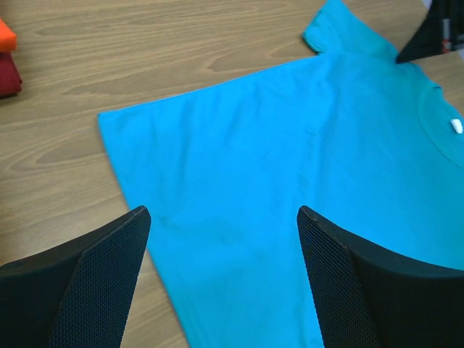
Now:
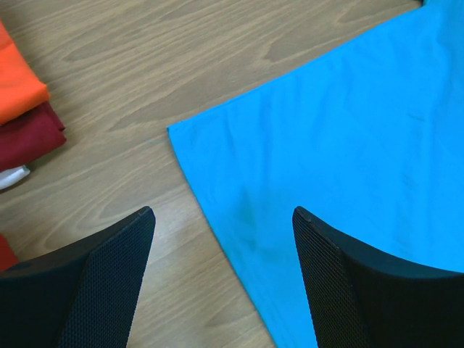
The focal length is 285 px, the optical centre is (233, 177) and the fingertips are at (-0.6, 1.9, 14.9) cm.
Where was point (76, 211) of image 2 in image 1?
[14, 153]
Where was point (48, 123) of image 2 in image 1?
[9, 70]
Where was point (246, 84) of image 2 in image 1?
[190, 83]
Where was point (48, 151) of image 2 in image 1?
[1, 94]
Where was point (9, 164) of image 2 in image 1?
out of view
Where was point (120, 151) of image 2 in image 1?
[70, 111]
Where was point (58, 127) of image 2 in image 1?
[17, 78]
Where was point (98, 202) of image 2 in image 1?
[38, 149]
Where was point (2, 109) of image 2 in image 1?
out of view
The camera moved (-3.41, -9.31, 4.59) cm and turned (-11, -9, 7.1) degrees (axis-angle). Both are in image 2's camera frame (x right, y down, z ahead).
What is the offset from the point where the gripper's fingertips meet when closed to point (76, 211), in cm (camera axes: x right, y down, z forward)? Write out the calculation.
Same point in image 1: (14, 153)
Lens distortion: small
Corrected for the turn = (14, 153) rotated by (11, 9, -7.1) degrees = (69, 125)
Disparity in y = 125 − 211 = -86 px
Pixels from centre = 125 − 177 = -52 px
Depth = (focal length × move down − pixels from centre × move ahead) / disparity = (285 × (-9.31) − (-52) × 4.59) / (-86) = (-2653.35 − (-238.68)) / (-86) = -2414.67 / (-86) = 28.1 cm
Right of the camera ≈ -15.7 cm
Down from the camera ≈ 3.4 cm
From the fingertips = (right, down, depth) − fingertips = (-15.7, 3.4, 28.1) − (-0.6, 1.9, 14.9) = (-15.1, 1.5, 13.2) cm
Would the fingertips close on that exact spot? no
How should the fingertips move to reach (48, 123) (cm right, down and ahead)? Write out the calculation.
Same point in image 1: (9, 70)
Lens distortion: small
Corrected for the turn = (9, 70) rotated by (11, 9, -7.1) degrees = (46, 44)
Disparity in y = 44 − 123 = -79 px
Pixels from centre = 44 − 177 = -133 px
Depth = (focal length × move down − pixels from centre × move ahead) / disparity = (285 × (-9.31) − (-133) × 4.59) / (-79) = (-2653.35 − (-610.47)) / (-79) = -2042.88 / (-79) = 25.9 cm
Right of the camera ≈ -17.1 cm
Down from the camera ≈ -4.9 cm
From the fingertips = (right, down, depth) − fingertips = (-17.1, -4.9, 25.9) − (-0.6, 1.9, 14.9) = (-16.5, -6.8, 11.0) cm
Would the fingertips close on that exact spot? no
